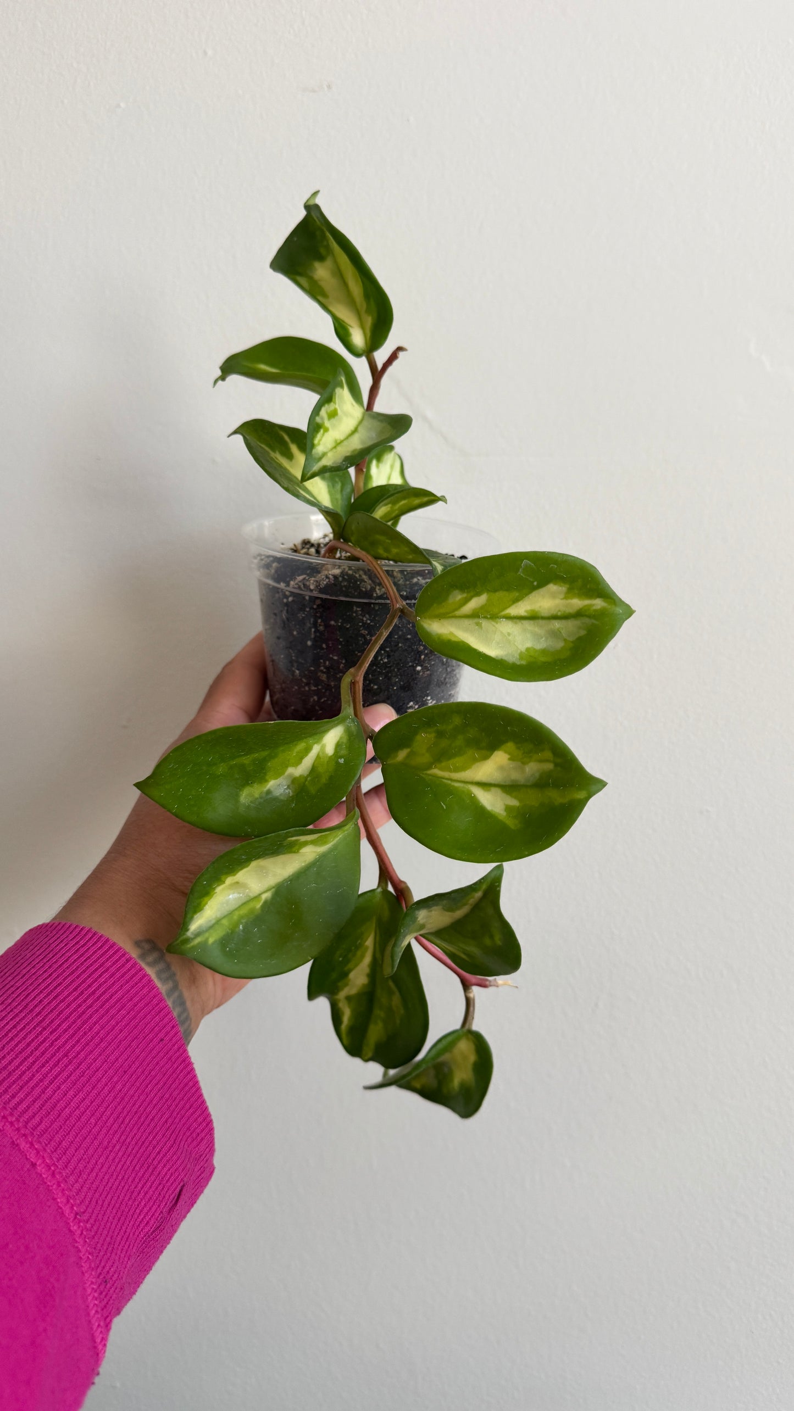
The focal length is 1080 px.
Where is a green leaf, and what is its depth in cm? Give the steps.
Pixel: (481, 782)
Edges: (376, 754), (582, 804)
Apparent size = sqrt((582 - 376)^2 + (804 - 754)^2) = 212 px
Physical size: about 7.1 cm
Distance from the camera = focal length * physical size / apparent size = 1080 * 7.1 / 212 = 36.2 cm
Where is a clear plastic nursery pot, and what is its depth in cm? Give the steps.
Pixel: (348, 618)
Edges: (260, 593), (461, 666)
Apparent size = sqrt((461 - 260)^2 + (666 - 593)^2) = 214 px
Physical size: about 8.6 cm
Distance from the camera = focal length * physical size / apparent size = 1080 * 8.6 / 214 = 43.4 cm
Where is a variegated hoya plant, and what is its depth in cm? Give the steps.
Pixel: (421, 754)
Edges: (315, 204), (393, 1085)
Apparent size = sqrt((393 - 315)^2 + (1085 - 204)^2) = 884 px
Physical size: about 30.1 cm
Distance from the camera = focal length * physical size / apparent size = 1080 * 30.1 / 884 = 36.8 cm
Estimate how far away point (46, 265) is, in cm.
51.5
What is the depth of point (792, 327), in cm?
52.0
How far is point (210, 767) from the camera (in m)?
0.36
